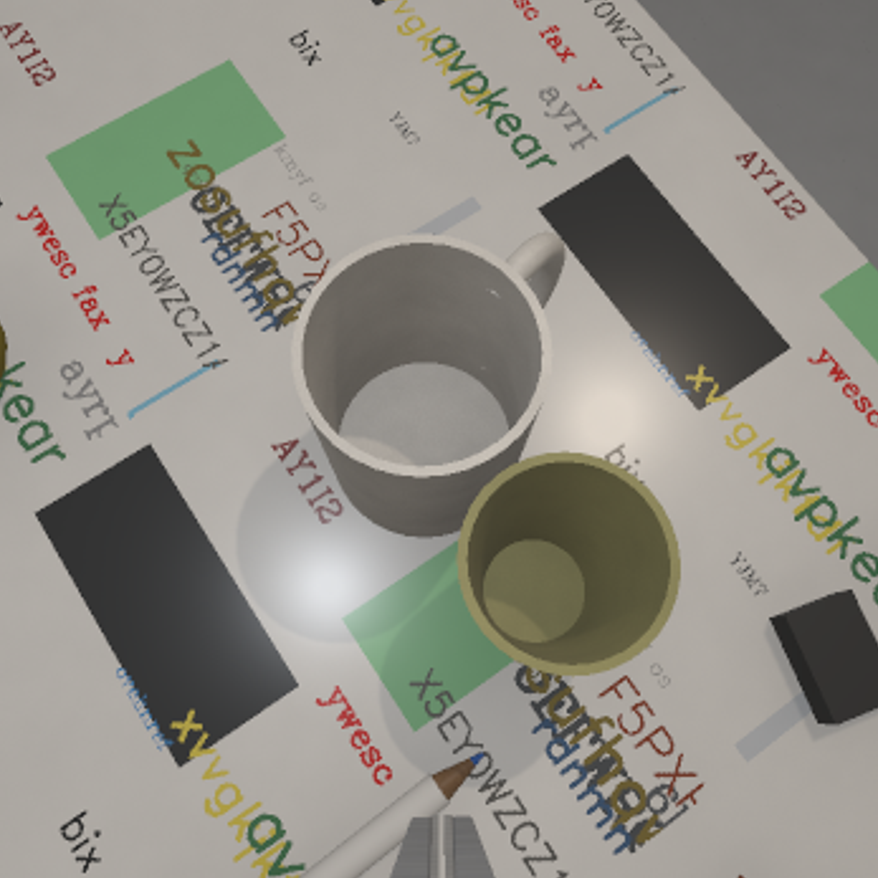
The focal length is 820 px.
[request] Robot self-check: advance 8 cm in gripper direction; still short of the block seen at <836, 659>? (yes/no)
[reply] Yes.
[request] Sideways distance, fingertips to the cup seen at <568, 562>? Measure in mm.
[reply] Something like 50 mm to the right.
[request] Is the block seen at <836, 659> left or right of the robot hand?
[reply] I'm going with right.
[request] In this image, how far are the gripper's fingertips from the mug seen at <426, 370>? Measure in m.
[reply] Around 0.229 m to the mug seen at <426, 370>.
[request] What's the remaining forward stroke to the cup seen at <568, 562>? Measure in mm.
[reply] Something like 188 mm.
